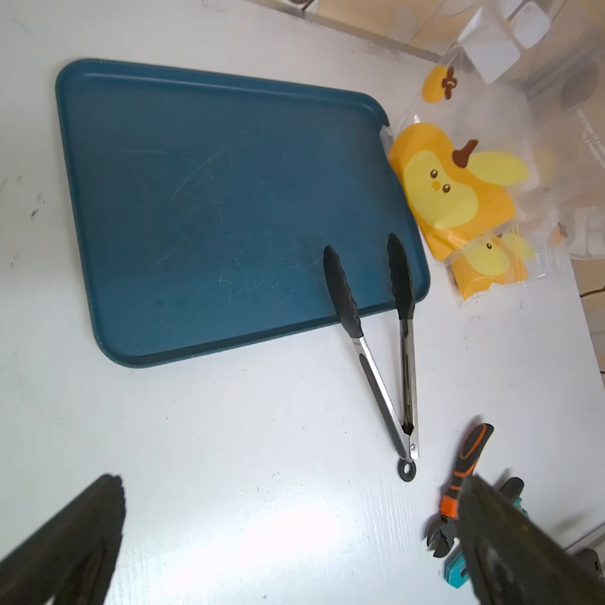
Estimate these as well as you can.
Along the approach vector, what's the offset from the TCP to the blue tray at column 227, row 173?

0.306 metres

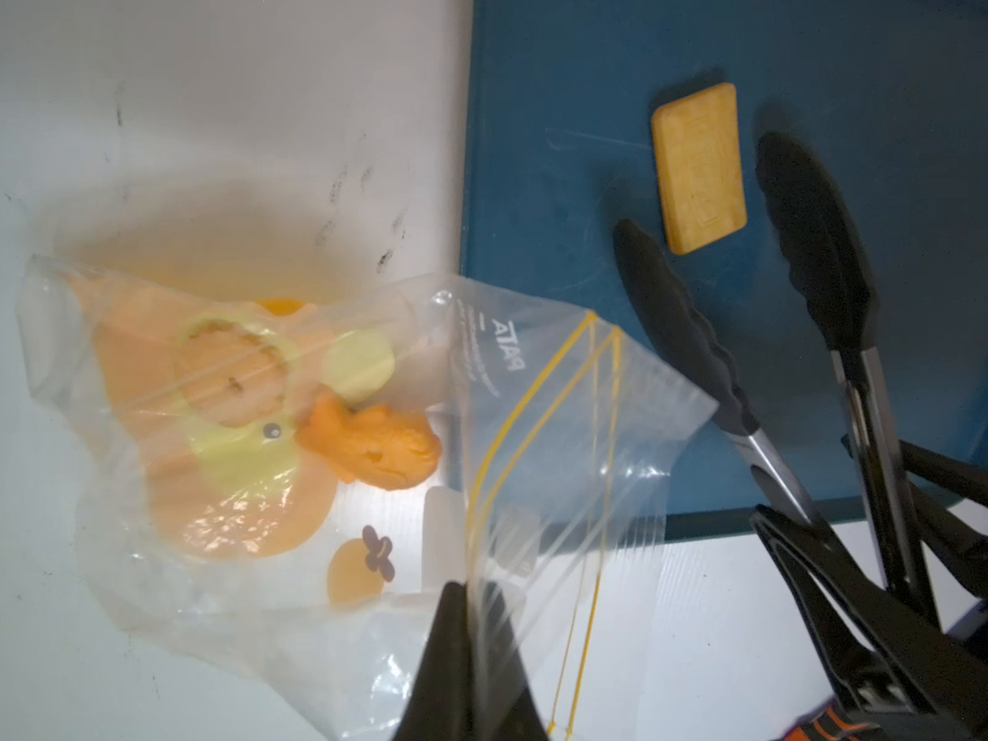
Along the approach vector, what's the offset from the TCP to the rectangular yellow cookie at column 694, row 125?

0.127 metres

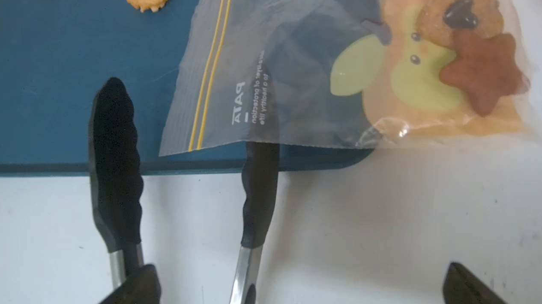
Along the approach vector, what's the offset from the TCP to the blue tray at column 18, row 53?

0.167 metres

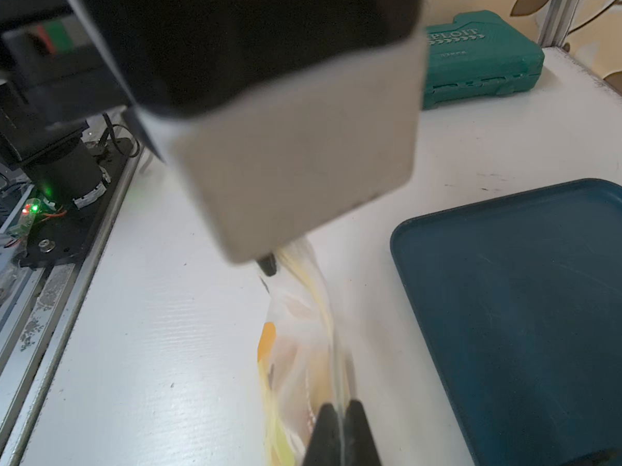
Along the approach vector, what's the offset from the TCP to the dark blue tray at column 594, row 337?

0.149 metres

